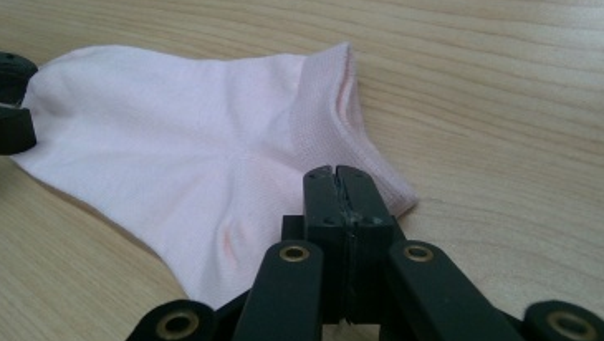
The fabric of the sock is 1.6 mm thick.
Operator: What distance separates the point at (260, 90) from the camera? Use mm.
Robot: Around 133 mm.
Operator: Please report the distance between the lens and the point at (566, 260). Use mm.
Robot: Around 92 mm.
Operator: Assess if the point at (502, 101) is at a larger distance from the camera than the point at (235, 19).
Robot: Nope.
Operator: Is the gap between the camera and the sock seen at (187, 134) smaller than 60 mm?
Robot: Nope.
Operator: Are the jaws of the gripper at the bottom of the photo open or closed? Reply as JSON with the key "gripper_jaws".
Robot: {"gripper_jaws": "closed"}
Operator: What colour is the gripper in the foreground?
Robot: Black
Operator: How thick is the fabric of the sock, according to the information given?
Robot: 1.6 mm
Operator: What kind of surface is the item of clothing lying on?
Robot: A light wood-grain surface
